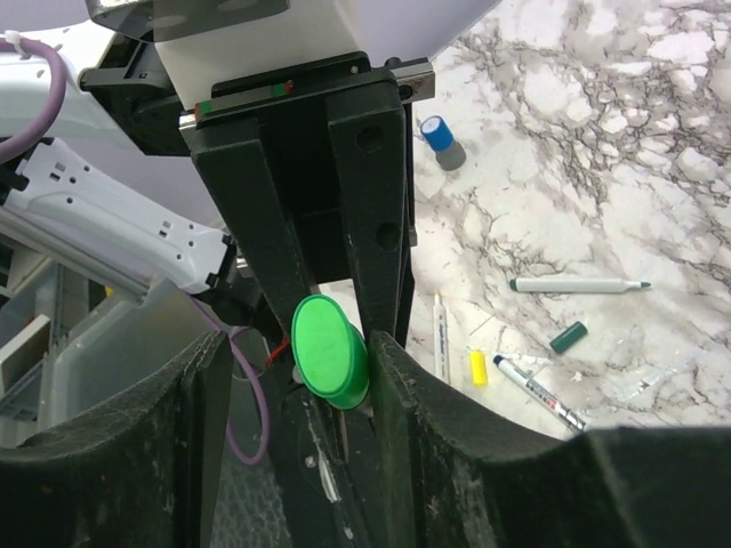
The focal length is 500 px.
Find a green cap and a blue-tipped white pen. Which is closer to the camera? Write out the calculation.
Green cap: at (328, 339), depth ≈ 12.9 cm
Blue-tipped white pen: at (567, 416), depth ≈ 38.8 cm
Comparison: 12.9 < 38.8
Closer: green cap
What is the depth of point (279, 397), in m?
0.579
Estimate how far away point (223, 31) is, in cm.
13.7
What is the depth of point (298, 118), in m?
0.147
